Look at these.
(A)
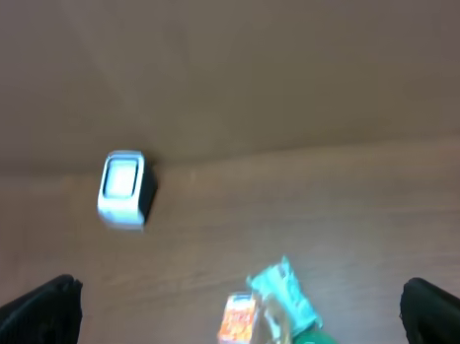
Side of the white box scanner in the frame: left.
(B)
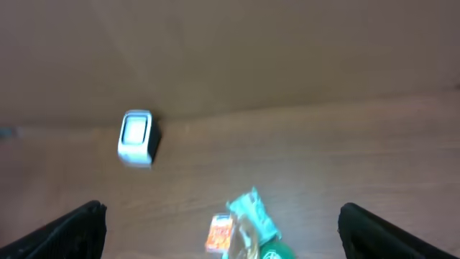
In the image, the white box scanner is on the left.
